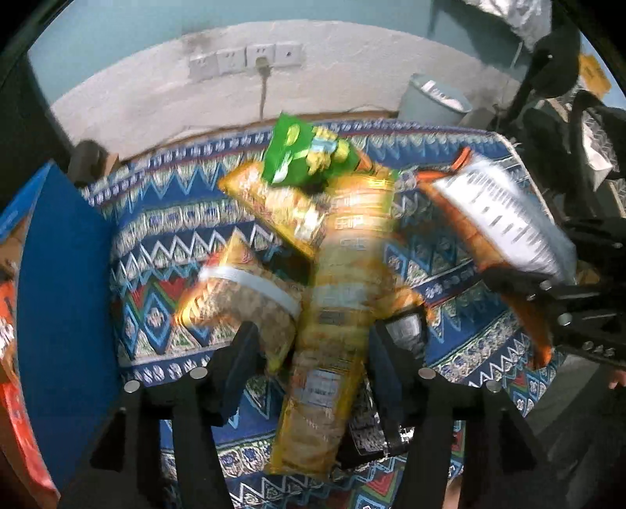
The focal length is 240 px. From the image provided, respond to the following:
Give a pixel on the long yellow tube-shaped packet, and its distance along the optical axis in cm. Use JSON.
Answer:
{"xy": [337, 313], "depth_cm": 12.3}

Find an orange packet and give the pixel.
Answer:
(18,417)

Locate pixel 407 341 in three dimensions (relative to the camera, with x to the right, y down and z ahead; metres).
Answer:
(0.062, 0.051, 0.142)

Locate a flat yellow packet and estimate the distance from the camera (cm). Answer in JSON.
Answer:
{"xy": [282, 208], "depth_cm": 18.2}

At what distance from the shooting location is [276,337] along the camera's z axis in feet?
0.423

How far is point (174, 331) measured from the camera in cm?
15.0

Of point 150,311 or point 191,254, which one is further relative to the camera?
point 191,254

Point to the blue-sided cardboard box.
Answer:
(63, 313)

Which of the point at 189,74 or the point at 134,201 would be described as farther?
the point at 189,74

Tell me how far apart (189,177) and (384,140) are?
0.221 metres

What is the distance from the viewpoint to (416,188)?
0.247 metres

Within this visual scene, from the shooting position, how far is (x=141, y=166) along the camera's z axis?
0.657 ft

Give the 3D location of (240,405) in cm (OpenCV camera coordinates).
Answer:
(-5.0, 10.1, 14.4)

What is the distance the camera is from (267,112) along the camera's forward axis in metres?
0.699

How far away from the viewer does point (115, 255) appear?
174 millimetres

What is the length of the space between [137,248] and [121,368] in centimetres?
10.4

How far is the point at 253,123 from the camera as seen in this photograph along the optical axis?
722mm

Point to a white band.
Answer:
(256, 283)

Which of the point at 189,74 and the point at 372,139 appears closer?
the point at 372,139

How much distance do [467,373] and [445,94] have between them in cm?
86.0

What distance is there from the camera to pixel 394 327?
145 millimetres

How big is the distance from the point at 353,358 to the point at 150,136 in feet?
2.903
